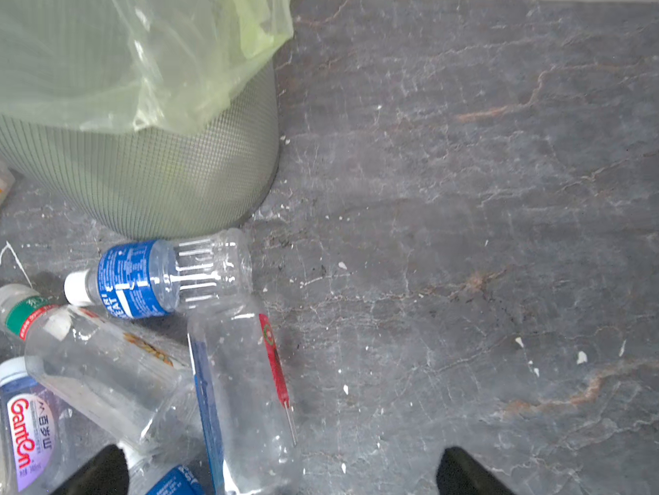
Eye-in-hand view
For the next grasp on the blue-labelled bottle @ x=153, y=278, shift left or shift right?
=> Left.
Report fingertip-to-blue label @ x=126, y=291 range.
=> 8.7 inches.
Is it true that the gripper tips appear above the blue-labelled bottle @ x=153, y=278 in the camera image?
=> No.
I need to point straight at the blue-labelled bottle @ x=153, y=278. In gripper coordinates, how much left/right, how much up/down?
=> Left by 4.1 inches and down by 1.5 inches.
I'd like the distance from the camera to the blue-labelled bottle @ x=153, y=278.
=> 10.6 inches.
